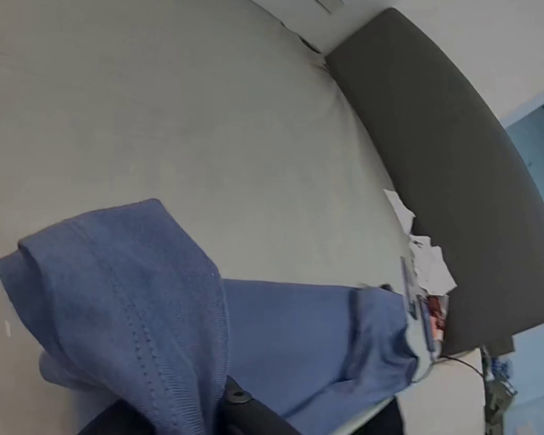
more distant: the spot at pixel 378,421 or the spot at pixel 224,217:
spot at pixel 378,421
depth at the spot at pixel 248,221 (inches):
13.5
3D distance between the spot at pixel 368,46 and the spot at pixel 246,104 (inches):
46.4
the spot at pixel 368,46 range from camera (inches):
51.5
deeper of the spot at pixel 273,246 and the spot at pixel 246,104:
spot at pixel 246,104
